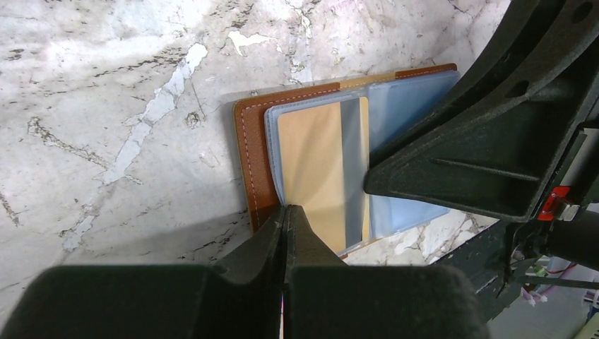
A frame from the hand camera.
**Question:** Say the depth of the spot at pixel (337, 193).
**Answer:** It's 162 mm away.

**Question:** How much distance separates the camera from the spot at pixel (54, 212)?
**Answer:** Looks like 105 mm.

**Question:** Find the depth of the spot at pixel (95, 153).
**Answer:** The spot at pixel (95, 153) sits about 108 mm away.

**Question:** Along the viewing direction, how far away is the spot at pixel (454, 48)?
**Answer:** Looks like 205 mm.

